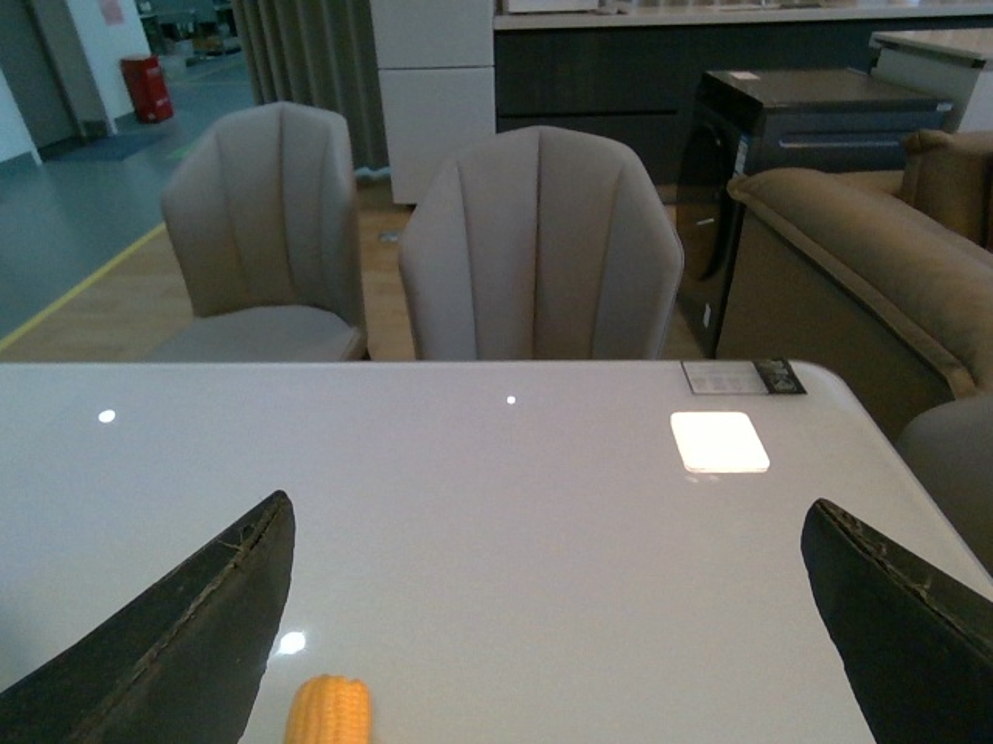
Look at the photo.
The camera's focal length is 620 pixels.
- For the next grasp on the corn, shift left or shift right?
- left
- Looking at the wrist camera feed, what's the up/down separation between the corn and the gripper's pointing line?
- down by 28.1 cm
